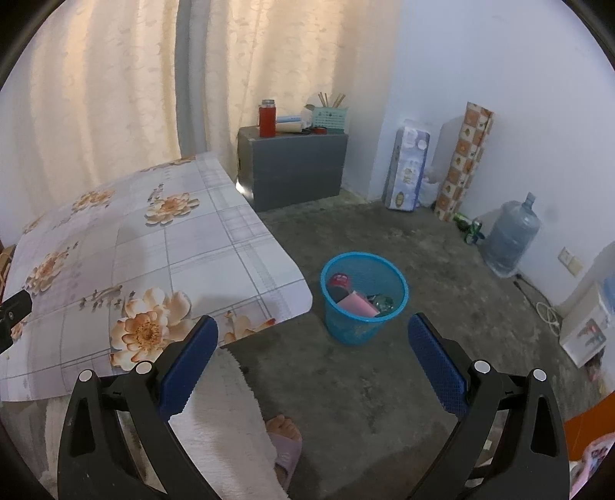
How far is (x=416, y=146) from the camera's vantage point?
110.8 centimetres

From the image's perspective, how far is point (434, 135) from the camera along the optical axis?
125.7cm

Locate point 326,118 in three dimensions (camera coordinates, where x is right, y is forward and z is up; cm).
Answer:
(6.7, 108.5, 70.3)

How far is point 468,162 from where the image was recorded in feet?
3.489

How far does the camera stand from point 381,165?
1248 millimetres

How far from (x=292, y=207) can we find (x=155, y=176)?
821mm

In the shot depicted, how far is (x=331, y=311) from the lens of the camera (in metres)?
0.612

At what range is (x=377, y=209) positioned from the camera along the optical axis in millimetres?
1328

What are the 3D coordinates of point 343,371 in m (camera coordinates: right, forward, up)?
(0.089, 0.630, -0.347)

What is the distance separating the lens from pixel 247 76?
89.5 cm

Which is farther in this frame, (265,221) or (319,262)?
(265,221)

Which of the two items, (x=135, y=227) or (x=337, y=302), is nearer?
(x=135, y=227)

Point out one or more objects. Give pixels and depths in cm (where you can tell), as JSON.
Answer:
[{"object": "blue mesh trash basket", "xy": [364, 304]}, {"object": "water jug", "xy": [511, 239]}, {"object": "tissue pack", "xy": [408, 169], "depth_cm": 118.4}, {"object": "grey cabinet", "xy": [292, 169], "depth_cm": 111.1}, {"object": "patterned roll", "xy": [463, 162], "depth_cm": 108.1}, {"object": "red flask", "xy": [267, 118], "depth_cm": 92.3}]

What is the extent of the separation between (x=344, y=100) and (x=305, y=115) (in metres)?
0.231

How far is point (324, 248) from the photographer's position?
1018 millimetres

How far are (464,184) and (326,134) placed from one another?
34.17 inches

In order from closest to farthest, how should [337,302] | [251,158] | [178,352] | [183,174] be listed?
[178,352], [183,174], [337,302], [251,158]

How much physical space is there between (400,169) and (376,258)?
0.747 meters
